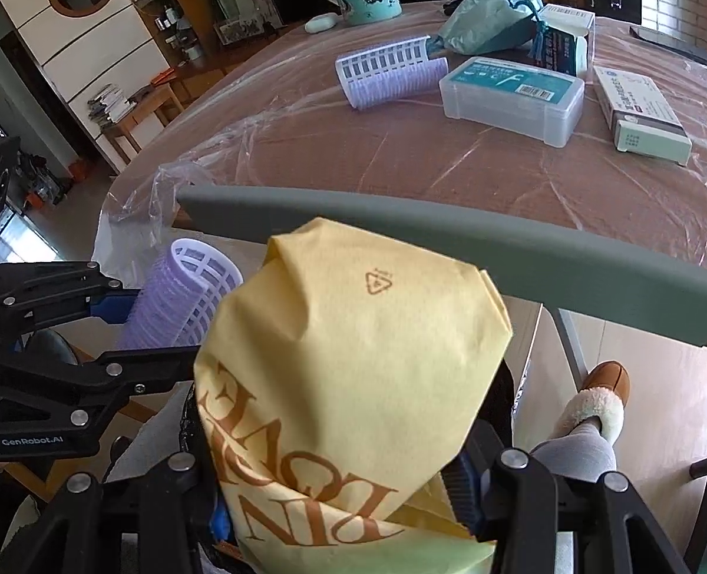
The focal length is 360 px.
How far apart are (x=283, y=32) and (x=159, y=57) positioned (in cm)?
127.5

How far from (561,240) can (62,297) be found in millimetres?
223

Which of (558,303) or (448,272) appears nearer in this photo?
(448,272)

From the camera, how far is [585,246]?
4.28 inches

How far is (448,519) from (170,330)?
0.129 metres

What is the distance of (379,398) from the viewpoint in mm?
68

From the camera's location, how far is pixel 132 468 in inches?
10.03

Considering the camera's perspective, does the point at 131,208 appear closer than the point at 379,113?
No

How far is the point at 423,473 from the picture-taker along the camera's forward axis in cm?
6.9

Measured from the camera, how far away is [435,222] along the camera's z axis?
0.442ft

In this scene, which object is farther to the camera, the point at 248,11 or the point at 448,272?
the point at 248,11

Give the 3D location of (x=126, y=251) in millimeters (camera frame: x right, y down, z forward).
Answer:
(-191, -32, 263)

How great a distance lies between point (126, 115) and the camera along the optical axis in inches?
73.58

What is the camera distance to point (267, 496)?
0.065 metres

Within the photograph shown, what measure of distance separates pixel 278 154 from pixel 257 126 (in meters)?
0.060

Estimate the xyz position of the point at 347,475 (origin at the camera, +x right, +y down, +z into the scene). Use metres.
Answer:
(-0.001, 0.038, 0.067)

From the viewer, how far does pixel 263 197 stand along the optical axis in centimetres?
17.4
